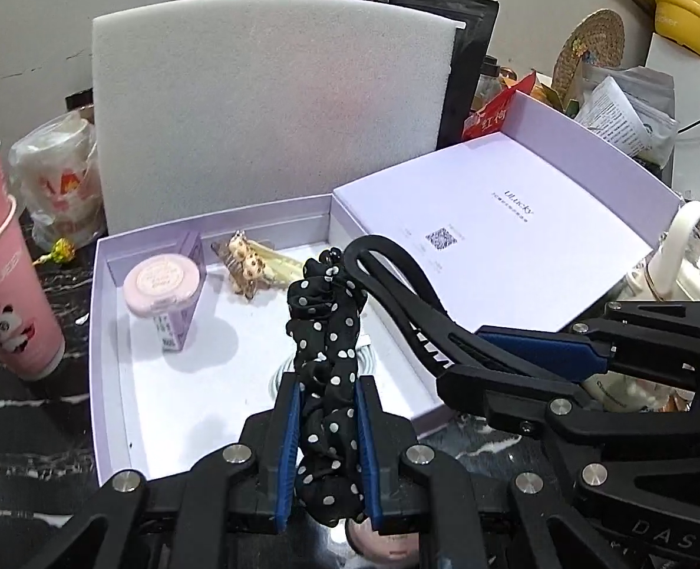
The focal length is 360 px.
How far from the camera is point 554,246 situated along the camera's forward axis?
25.5 centimetres

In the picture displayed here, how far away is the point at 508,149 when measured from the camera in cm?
34.5

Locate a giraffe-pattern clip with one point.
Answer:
[247, 262]

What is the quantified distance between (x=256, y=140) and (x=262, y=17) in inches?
4.51

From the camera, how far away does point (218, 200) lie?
322 millimetres

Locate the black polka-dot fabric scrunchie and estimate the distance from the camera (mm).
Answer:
(326, 365), 114 mm

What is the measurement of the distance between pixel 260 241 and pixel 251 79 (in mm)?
149

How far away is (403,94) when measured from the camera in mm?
308

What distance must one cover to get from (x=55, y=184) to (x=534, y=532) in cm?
40.9

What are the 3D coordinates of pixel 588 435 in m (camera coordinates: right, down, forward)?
(0.065, 0.040, 0.076)

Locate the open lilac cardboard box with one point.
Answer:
(105, 365)

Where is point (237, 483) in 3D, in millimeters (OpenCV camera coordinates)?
(-25, 45, 70)

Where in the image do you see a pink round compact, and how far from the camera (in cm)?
(158, 285), 21.1 cm

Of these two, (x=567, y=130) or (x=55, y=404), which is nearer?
(x=55, y=404)

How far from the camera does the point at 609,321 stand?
125mm

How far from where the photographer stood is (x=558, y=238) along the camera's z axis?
0.260 meters

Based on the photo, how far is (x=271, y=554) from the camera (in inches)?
6.34

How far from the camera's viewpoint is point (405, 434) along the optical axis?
89 mm

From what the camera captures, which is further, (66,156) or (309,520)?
(66,156)

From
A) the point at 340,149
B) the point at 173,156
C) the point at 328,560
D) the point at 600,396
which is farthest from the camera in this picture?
the point at 340,149

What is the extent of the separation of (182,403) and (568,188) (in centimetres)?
37.9

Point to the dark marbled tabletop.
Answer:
[8, 453]
